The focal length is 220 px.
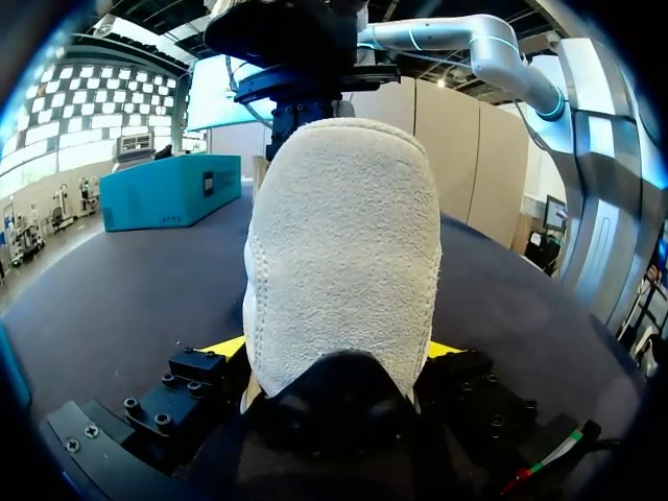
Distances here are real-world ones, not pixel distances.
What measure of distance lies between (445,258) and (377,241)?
0.275 m

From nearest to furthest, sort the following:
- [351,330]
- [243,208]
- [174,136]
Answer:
[351,330]
[243,208]
[174,136]

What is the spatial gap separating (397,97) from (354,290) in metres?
2.392

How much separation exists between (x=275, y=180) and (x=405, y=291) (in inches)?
1.98

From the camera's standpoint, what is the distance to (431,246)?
0.204 ft

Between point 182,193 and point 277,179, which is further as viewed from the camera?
point 182,193

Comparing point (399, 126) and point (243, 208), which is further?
point (399, 126)

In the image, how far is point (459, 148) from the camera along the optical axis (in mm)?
1900

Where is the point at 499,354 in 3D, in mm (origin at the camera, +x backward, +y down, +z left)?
(-122, 77, -130)

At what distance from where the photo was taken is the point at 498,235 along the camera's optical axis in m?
2.289

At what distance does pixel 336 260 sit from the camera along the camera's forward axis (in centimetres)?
5.9

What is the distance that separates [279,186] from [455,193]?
2575mm

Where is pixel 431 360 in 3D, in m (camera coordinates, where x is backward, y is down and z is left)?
(-0.070, 0.040, -0.037)

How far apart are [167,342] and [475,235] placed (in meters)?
0.546

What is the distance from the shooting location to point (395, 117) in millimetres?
1825

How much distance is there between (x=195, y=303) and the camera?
16.7 cm

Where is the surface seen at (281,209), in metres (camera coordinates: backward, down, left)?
(-0.061, -0.013, 0.015)

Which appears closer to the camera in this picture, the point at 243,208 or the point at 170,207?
the point at 170,207

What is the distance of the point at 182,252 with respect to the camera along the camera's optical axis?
260 millimetres

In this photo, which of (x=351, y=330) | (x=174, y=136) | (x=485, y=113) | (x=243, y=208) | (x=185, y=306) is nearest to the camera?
(x=351, y=330)

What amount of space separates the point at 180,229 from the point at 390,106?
219.9cm

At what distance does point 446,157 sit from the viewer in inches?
77.13

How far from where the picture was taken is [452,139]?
1864 millimetres
